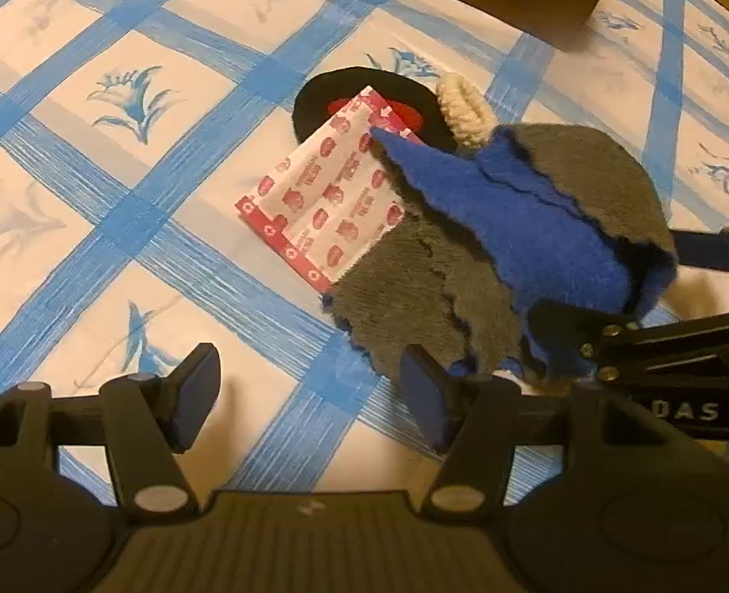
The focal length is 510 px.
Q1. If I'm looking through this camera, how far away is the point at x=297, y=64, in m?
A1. The depth is 0.267 m.

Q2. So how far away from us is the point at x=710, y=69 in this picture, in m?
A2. It's roughly 0.369 m from the lens.

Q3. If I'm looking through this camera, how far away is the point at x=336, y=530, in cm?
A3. Around 5.9 cm.

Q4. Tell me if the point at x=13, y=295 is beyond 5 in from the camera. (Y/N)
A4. Y

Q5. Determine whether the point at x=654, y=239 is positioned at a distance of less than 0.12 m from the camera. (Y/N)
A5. N

